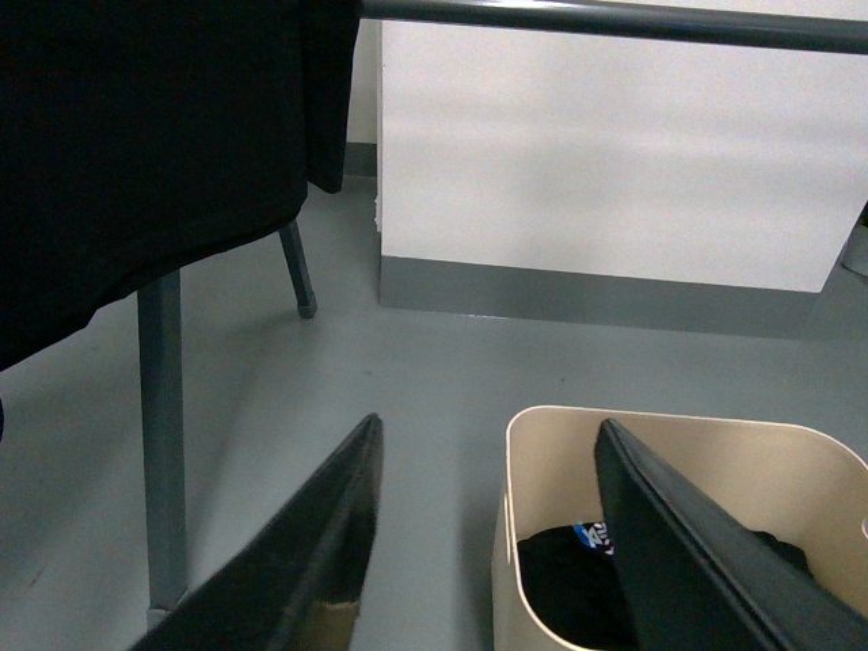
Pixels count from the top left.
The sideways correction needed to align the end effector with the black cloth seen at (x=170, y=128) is 17.5cm left.
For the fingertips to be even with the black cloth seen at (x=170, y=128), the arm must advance 27.8cm.
